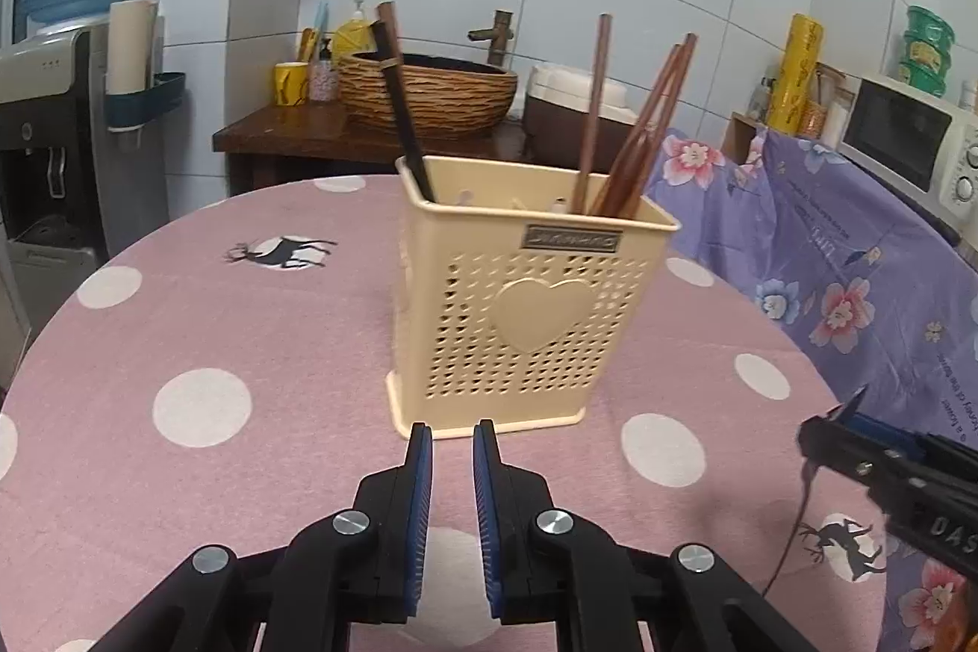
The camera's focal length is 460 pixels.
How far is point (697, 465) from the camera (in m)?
0.288
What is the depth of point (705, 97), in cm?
109.2
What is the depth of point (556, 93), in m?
0.709
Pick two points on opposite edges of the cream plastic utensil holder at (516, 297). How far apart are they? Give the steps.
Actual size ≈ 16.8 cm
Edge pixels: (526, 429), (540, 166)
Size in pixels = √((540 − 526)² + (429 − 166)²) = 263 px
